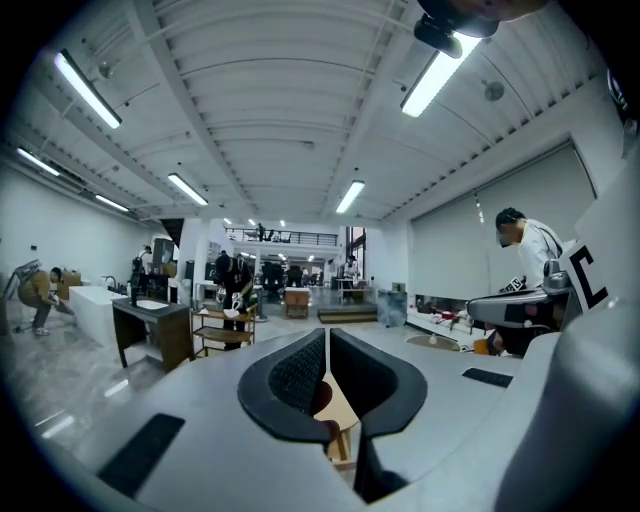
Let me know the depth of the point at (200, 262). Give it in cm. I'd estimate 341.2 centimetres.
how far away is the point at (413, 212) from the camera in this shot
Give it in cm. That's 300.8 centimetres.
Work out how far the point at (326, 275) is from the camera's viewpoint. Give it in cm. Approximately 541.2 centimetres.
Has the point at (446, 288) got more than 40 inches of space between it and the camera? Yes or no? yes
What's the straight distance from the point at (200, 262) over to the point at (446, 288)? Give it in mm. I'd say 5740 millimetres.
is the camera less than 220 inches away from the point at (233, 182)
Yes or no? yes
